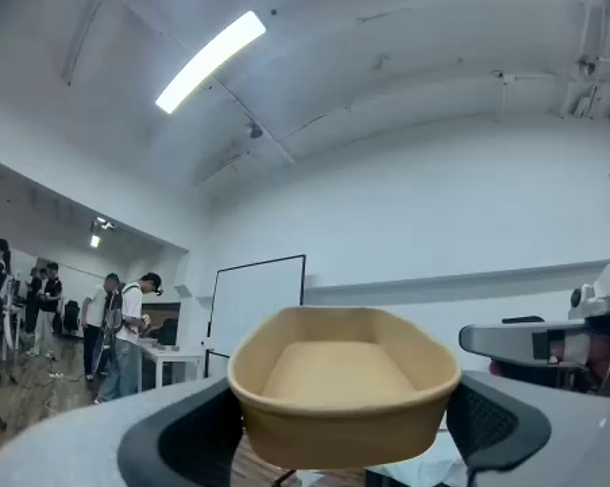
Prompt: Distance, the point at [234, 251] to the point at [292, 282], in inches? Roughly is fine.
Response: 50 in

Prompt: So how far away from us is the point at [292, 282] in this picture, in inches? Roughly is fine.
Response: 65 in

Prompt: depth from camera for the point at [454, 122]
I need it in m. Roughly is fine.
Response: 1.66 m

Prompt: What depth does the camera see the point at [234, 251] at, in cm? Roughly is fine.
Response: 262 cm

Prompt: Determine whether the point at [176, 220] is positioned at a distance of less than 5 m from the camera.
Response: yes

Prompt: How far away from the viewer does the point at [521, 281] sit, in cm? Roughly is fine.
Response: 93 cm

